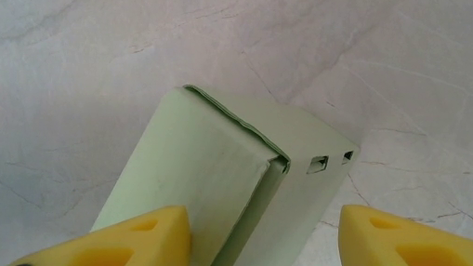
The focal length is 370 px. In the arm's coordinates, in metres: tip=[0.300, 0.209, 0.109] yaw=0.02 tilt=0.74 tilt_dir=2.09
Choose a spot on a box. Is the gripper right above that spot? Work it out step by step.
Box: at (256, 168)
Going straight down, the gripper lands at: (263, 224)
Error right in the image ≈ 0.001 m
Error up in the image ≈ 0.014 m
Image right, in the arm's axes = (cos(yaw), sin(yaw)) = (cos(0.02), sin(0.02)) = (1.000, 0.020)
Image up, in the arm's axes = (-sin(yaw), cos(yaw)) = (-0.020, 1.000)
Move = error right × image right + error up × image up = 0.001 × (1.000, 0.020) + 0.014 × (-0.020, 1.000) = (0.001, 0.014) m
Target = tip + move = (0.300, 0.209) + (0.001, 0.014) = (0.301, 0.223) m
Length of the move = √(0.001² + 0.014²) = 0.014 m
Lined up (within 0.02 m)? 0.014 < 0.02, so yes
